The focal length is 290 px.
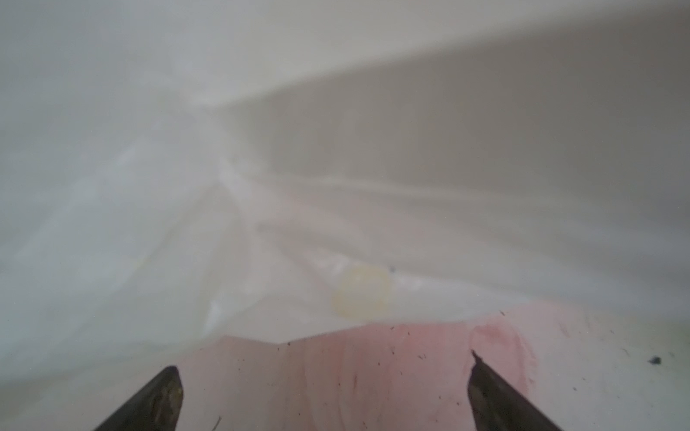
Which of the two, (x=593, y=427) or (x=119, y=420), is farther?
(x=593, y=427)

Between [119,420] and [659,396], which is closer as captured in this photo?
[119,420]

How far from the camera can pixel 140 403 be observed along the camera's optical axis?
0.242 ft

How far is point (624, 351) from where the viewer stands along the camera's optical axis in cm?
14.9

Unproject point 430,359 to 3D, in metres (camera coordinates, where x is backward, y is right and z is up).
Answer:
(-0.146, 0.041, -0.066)

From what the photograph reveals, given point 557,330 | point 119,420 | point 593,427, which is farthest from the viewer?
point 557,330

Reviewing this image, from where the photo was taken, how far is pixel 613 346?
150 millimetres

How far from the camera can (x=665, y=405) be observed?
13.6 centimetres

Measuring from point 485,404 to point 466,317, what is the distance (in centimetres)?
7.2

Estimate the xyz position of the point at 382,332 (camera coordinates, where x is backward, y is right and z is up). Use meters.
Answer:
(-0.153, 0.019, -0.057)

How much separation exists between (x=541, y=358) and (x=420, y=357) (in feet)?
0.187

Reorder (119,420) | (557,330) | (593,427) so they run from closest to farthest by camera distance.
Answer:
(119,420) → (593,427) → (557,330)

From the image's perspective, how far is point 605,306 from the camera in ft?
0.532

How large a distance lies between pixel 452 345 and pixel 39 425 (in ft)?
0.665

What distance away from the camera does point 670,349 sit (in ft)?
0.490

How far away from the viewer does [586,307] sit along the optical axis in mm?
161

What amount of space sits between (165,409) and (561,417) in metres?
0.158

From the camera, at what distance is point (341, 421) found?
0.432ft

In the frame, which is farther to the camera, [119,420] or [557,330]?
[557,330]

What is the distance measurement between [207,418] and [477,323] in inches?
5.47

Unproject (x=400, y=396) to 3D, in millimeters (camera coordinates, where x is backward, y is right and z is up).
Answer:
(-137, 25, -78)

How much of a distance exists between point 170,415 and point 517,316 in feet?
0.524

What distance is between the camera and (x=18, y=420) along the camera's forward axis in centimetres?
13.1
